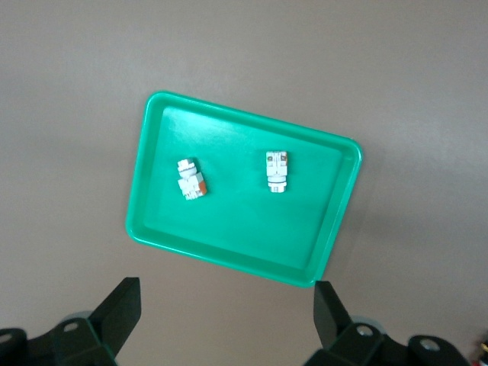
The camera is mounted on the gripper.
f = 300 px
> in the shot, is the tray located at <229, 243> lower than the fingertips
no
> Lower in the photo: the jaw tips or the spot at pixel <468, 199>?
the jaw tips
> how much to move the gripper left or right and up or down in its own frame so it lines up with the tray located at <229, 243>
1.9 centimetres left, 6.7 centimetres down
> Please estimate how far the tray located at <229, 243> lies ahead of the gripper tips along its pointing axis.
approximately 34.1 centimetres
